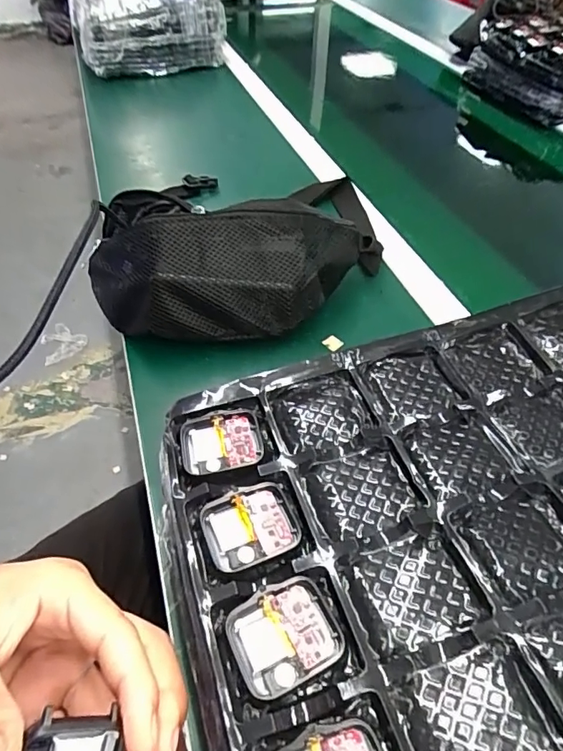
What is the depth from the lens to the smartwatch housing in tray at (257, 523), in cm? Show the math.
Opposite edges: (205, 543), (293, 510)
Real size parallel to the image plane ≈ 4.5 cm
Size in the image = √((293 − 205)² + (543 − 510)²) = 94 px
Focal length ≈ 480 px
Distance from the camera = focal length × real size / size in the image = 480 × 4.5 / 94 = 23.0 cm
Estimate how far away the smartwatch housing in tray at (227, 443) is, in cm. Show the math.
Opposite edges: (180, 449), (260, 433)
Real size parallel to the image plane ≈ 4.4 cm
Size in the image = √((260 − 180)² + (449 − 433)²) = 82 px
Distance from the camera = focal length × real size / size in the image = 480 × 4.4 / 82 = 25.8 cm
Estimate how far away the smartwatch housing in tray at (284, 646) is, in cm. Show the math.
Opposite edges: (236, 663), (330, 612)
Real size parallel to the image plane ≈ 4.4 cm
Size in the image = √((330 − 236)² + (663 − 612)²) = 107 px
Distance from the camera = focal length × real size / size in the image = 480 × 4.4 / 107 = 19.7 cm
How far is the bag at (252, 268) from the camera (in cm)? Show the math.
Opposite edges: (89, 257), (382, 261)
Real size parallel to the image plane ≈ 28.3 cm
Size in the image = √((382 − 89)² + (261 − 257)²) = 293 px
Distance from the camera = focal length × real size / size in the image = 480 × 28.3 / 293 = 46.4 cm
